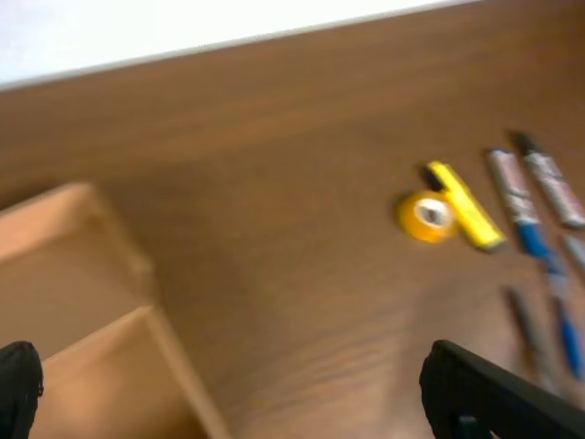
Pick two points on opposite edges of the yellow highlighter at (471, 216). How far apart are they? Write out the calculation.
Real span ≈ 12.1 cm
Edge pixels: (430, 163), (495, 248)
Span in the image = √((495 - 430)² + (248 - 163)²) = 107 px
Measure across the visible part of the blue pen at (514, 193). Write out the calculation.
Real span ≈ 14.2 cm
Edge pixels: (498, 149), (538, 257)
Span in the image = √((538 - 498)² + (257 - 149)²) = 115 px
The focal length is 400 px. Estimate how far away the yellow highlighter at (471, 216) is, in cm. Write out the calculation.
Distance from the camera = focal length × real span / span in the image = 400 × 12.1 / 107 = 45.2 cm
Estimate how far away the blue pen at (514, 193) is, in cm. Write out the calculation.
Distance from the camera = focal length × real span / span in the image = 400 × 14.2 / 115 = 49.4 cm
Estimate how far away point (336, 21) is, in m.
0.549
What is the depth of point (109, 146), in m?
0.434
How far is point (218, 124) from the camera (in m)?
0.463
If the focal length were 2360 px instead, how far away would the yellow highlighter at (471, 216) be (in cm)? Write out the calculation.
Distance from the camera = focal length × real span / span in the image = 2360 × 12.1 / 107 = 266.9 cm
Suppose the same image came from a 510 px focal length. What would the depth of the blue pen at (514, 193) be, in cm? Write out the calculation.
Distance from the camera = focal length × real span / span in the image = 510 × 14.2 / 115 = 63.0 cm
